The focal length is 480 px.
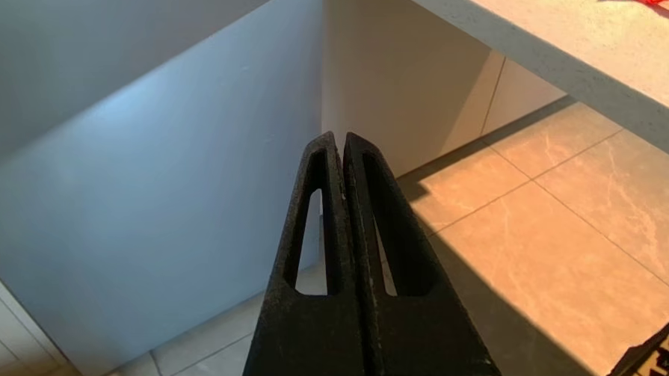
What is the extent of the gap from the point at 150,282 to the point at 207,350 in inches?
10.82

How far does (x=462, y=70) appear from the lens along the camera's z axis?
3.951 ft

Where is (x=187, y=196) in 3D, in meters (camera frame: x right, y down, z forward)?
(-0.263, 0.014, 0.847)

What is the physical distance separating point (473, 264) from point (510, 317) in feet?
0.518

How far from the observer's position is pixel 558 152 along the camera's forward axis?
1.582m

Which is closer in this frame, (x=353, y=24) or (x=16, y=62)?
(x=16, y=62)

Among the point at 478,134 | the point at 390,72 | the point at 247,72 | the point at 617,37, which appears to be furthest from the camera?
the point at 478,134

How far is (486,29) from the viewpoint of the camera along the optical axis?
551mm

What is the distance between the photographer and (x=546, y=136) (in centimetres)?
162.7

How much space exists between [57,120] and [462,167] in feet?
3.905

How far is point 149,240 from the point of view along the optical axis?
33.98 inches

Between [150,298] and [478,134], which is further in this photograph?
[478,134]

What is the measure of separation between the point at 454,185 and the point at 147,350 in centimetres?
95.8

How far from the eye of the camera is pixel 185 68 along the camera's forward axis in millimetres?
678

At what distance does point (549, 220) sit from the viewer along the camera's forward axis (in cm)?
140.6

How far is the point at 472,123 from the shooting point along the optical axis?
55.24 inches

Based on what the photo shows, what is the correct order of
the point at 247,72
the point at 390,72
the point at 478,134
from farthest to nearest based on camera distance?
the point at 478,134 → the point at 390,72 → the point at 247,72

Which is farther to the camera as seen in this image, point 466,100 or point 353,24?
point 466,100

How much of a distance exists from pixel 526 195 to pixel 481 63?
0.454 m

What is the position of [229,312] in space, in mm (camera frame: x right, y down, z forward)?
(-259, 304, 1185)

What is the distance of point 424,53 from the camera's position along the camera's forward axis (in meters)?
1.079

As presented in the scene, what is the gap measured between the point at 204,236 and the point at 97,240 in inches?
8.14

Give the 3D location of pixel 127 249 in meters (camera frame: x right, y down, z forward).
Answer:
(-0.371, 0.109, 0.845)
